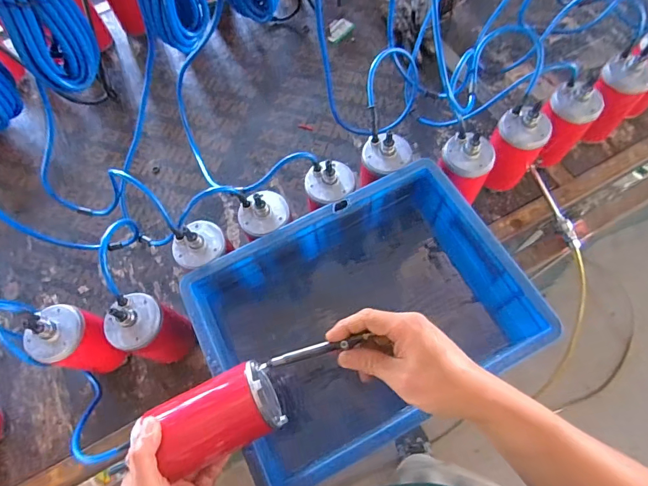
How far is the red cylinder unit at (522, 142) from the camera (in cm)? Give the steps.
Edges: (540, 104), (484, 186)
Actual span ≈ 16.6 cm
Apparent span = sqrt((540 - 484)^2 + (186 - 104)^2) = 99 px
Focal length ≈ 400 px
Depth = focal length * actual span / apparent span = 400 * 16.6 / 99 = 67.1 cm
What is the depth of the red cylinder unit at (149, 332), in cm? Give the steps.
Edges: (109, 307), (189, 354)
Actual span ≈ 13.4 cm
Apparent span = sqrt((189 - 109)^2 + (354 - 307)^2) = 93 px
Depth = focal length * actual span / apparent span = 400 * 13.4 / 93 = 57.6 cm
